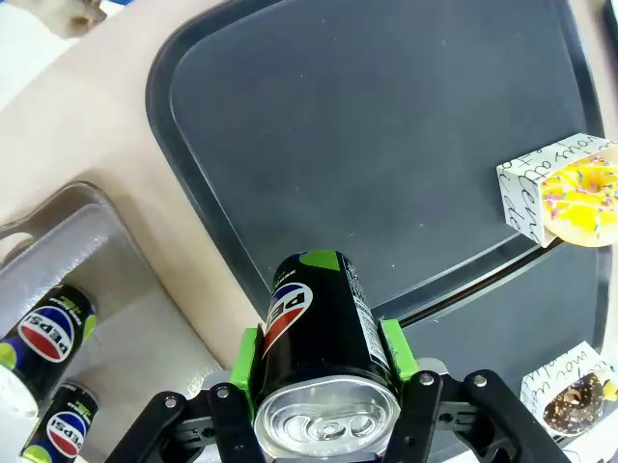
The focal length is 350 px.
- Tell me the distance from the viewpoint to the surface at (433, 112). Report lengths in centimetres. Answer in a sentence.
- The surface at (433, 112) sits about 22.3 cm away.
- Let me know the depth of the surface at (392, 292). Report lengths in centimetres. Tell me briefly.
- 27.4 cm from the camera.
- What's the camera depth reading for the surface at (308, 284) (centimetres)? Answer in a sentence.
- The camera is 14.9 cm from the surface at (308, 284).
- How far does the surface at (238, 65) lie from the point of view of this shot (centimetres)? Answer in a sentence.
- The depth is 20.4 cm.
